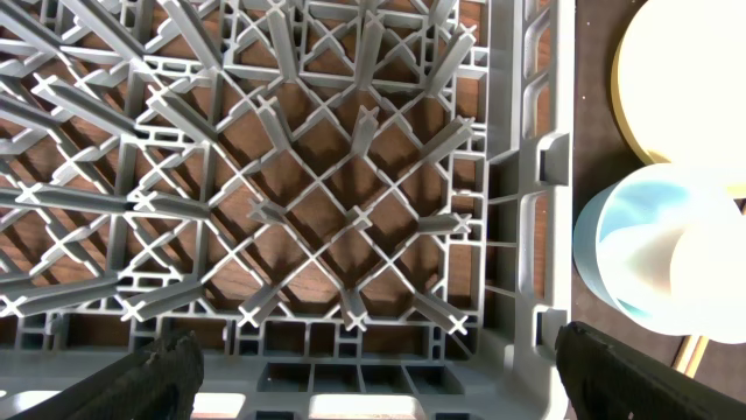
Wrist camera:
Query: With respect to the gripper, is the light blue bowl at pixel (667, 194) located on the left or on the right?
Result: Right.
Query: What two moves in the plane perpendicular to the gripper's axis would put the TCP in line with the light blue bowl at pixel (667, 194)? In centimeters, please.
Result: Right by 22.3 cm, then down by 4.2 cm.
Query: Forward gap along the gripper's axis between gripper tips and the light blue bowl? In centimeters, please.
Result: 19.2 cm.
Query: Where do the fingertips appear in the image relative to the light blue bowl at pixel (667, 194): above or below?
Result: Below.
